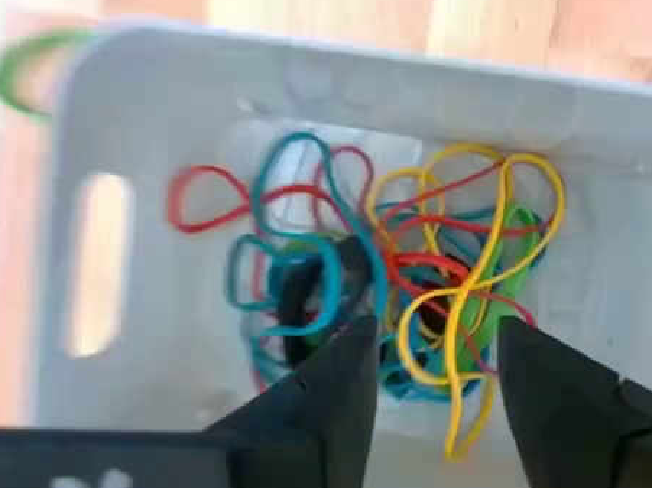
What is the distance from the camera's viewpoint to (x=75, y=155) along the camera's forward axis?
0.136m

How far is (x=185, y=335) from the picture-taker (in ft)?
0.662

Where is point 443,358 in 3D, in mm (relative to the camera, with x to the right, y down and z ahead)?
(42, 41, 161)

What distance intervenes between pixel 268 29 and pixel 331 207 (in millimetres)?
78

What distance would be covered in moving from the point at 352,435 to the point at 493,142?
0.126m

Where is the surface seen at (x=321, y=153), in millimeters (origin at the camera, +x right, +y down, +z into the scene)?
(-1, -36, 191)

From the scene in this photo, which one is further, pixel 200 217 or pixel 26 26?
pixel 26 26

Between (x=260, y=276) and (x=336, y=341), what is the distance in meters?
0.115

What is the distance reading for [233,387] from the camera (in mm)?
206

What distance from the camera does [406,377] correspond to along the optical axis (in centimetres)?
17.4

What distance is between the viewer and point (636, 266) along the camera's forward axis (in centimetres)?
16.5

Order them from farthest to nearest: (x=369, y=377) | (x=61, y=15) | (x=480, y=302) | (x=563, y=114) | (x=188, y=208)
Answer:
(x=61, y=15) → (x=188, y=208) → (x=480, y=302) → (x=563, y=114) → (x=369, y=377)

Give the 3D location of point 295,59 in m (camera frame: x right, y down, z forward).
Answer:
(-0.007, -0.047, 0.122)

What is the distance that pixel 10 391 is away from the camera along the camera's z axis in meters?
0.237

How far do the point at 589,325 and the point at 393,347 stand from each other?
7.8 cm

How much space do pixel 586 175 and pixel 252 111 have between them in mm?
130

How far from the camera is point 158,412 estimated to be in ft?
0.588

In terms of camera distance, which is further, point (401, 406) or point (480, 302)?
point (401, 406)

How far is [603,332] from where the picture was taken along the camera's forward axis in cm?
16.9

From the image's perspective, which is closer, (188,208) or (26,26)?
(188,208)

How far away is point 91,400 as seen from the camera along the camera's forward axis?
6.08 inches

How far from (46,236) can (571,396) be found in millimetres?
133

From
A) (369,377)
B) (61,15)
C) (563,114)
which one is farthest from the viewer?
(61,15)
